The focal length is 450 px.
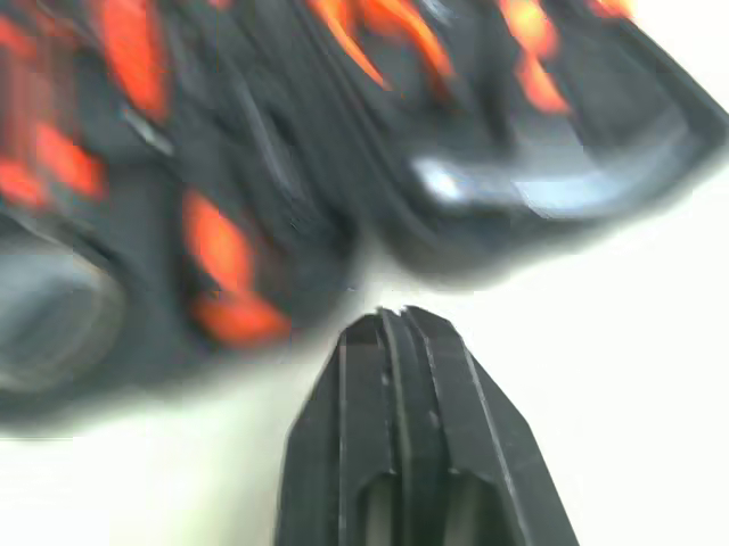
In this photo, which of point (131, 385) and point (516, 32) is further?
point (516, 32)

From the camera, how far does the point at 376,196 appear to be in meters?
0.16

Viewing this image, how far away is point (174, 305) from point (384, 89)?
12.1 centimetres

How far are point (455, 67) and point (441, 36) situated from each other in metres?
0.02

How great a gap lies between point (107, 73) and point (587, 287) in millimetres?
219

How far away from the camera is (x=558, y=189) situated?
0.524 feet

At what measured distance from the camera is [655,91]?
7.30 inches

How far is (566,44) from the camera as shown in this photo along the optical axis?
0.624 ft

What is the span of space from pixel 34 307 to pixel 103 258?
0.03 m

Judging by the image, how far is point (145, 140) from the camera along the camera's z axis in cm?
17.8

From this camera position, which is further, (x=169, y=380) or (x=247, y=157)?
(x=247, y=157)

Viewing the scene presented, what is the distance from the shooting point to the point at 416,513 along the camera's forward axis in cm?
5.7

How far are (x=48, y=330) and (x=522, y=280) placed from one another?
162mm

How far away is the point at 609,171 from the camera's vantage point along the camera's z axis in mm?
164

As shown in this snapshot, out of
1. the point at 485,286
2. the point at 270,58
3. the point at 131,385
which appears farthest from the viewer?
the point at 270,58

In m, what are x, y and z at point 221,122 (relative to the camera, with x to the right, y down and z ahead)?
(-0.058, -0.062, 0.181)

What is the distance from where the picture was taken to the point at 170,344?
0.13 meters

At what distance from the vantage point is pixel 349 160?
163 mm

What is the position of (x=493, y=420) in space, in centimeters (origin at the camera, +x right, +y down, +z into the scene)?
(1.8, 2.1, 6.3)

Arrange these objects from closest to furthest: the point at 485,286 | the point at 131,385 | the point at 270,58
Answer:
1. the point at 131,385
2. the point at 485,286
3. the point at 270,58

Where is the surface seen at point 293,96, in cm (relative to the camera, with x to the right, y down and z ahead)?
(-3.0, -7.4, 18.5)
